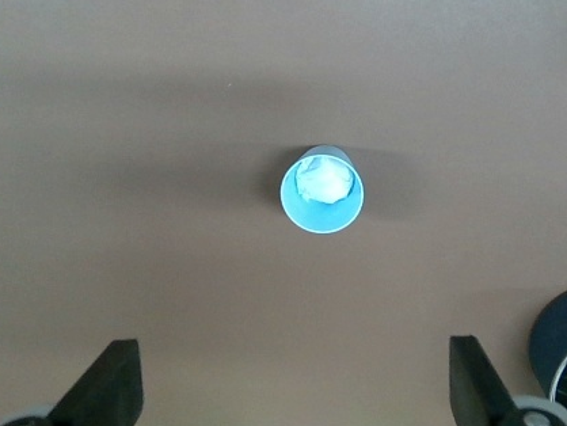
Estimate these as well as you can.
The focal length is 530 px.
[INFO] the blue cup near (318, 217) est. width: 3 inches.
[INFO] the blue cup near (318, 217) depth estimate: 21 inches.
